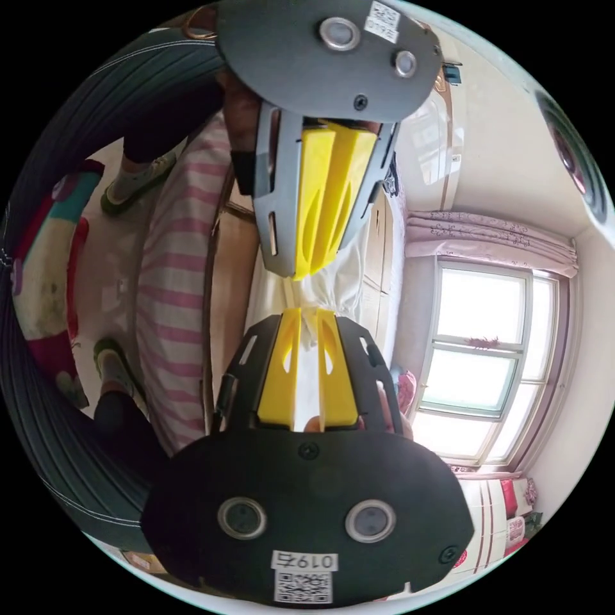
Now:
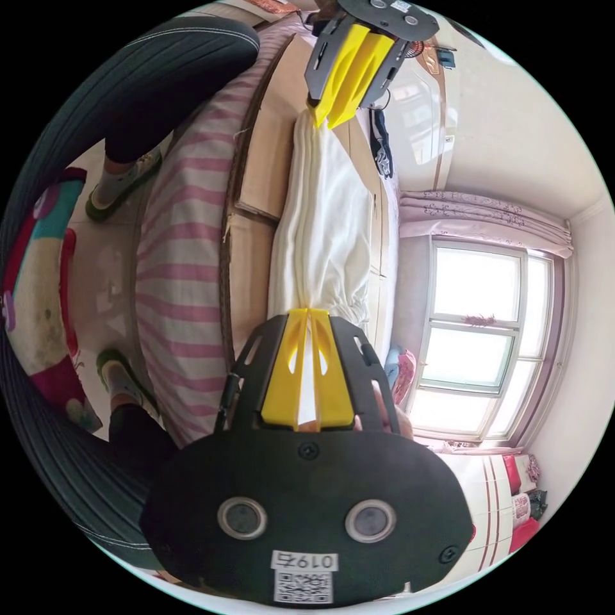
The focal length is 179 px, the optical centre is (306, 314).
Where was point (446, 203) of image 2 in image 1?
[452, 223]
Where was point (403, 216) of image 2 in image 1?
[410, 236]
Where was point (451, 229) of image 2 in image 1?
[457, 249]
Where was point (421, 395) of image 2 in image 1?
[420, 418]
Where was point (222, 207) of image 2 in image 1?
[216, 206]
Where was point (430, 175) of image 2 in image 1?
[437, 195]
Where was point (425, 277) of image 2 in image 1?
[429, 298]
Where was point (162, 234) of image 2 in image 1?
[164, 227]
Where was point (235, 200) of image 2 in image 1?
[226, 199]
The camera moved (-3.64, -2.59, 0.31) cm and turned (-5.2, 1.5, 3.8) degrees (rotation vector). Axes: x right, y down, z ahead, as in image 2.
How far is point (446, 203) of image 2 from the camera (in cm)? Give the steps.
In image 1: (452, 223)
Lens distortion: too large to triangulate
Estimated depth ≈ 209.0 cm
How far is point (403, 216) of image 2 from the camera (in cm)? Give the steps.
In image 1: (410, 236)
Lens distortion: too large to triangulate
Estimated depth ≈ 252.2 cm
